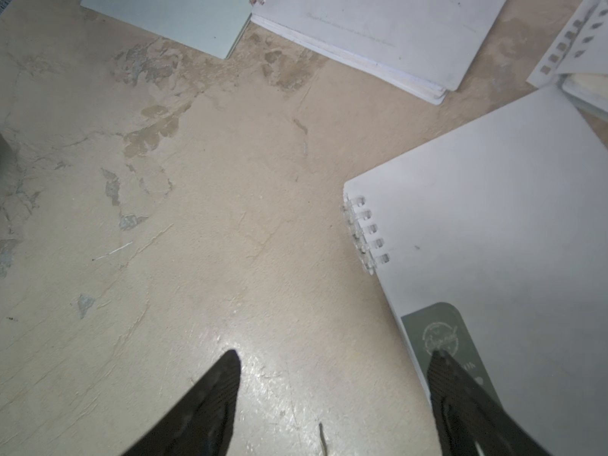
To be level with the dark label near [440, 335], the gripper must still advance 5 cm.
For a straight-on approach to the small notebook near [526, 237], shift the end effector 11 cm to the right and 1 cm up.
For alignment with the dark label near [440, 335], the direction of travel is right.
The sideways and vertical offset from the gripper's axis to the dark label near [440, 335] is 6 cm to the right and 3 cm down.
